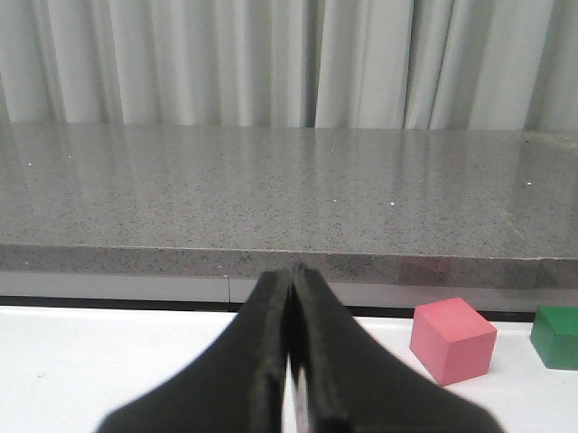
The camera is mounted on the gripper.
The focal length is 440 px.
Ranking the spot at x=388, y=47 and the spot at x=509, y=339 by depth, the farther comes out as the spot at x=388, y=47.
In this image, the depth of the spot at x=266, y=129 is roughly 112.2 cm.
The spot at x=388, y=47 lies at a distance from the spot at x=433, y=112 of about 20.1 cm.
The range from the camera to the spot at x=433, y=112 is 111.8 cm.
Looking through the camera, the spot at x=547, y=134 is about 107.5 cm away.
